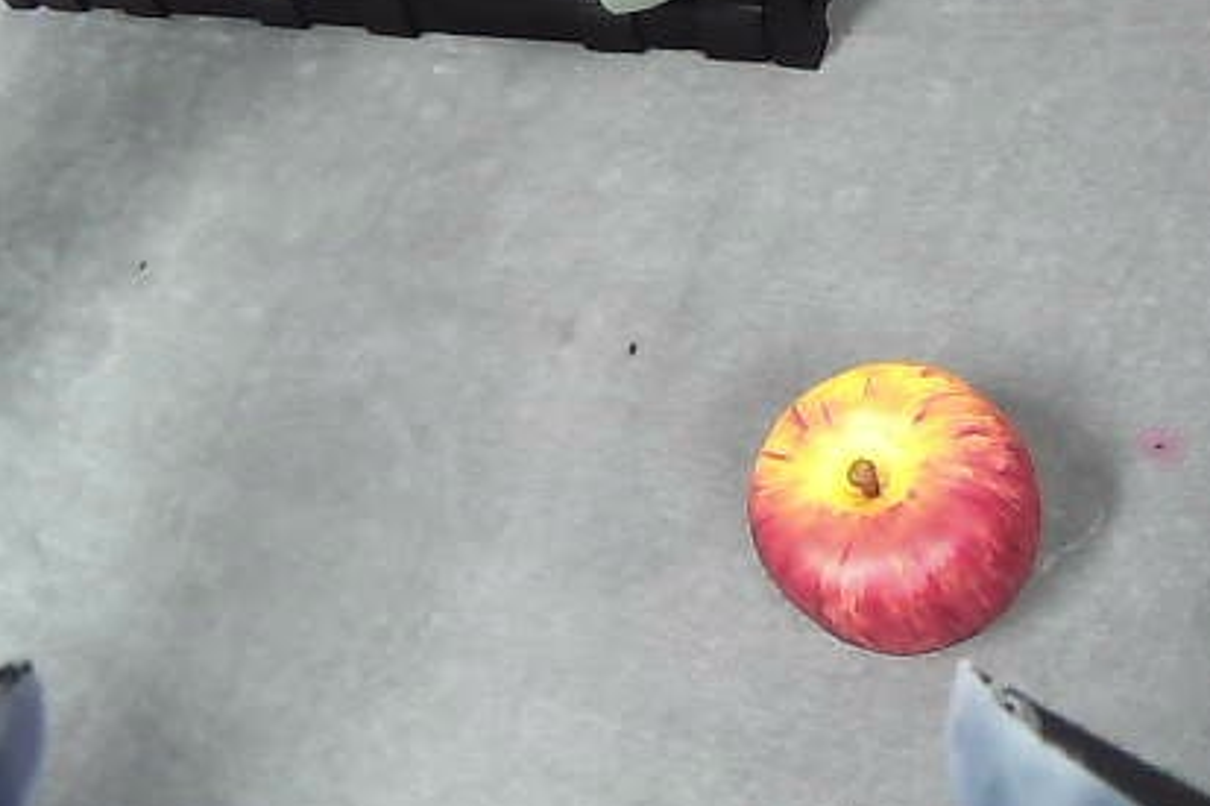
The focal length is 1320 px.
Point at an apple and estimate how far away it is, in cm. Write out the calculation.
Pixel: (892, 479)
Edge pixels: (794, 403), (1001, 610)
Apparent span = sqrt((1001 - 794)**2 + (610 - 403)**2) = 293 px
True span ~ 7.1 cm
Depth = focal length * true span / apparent span = 1320 * 7.1 / 293 = 32.0 cm
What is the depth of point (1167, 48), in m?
0.411
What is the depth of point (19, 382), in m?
0.529
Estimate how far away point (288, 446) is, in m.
0.468
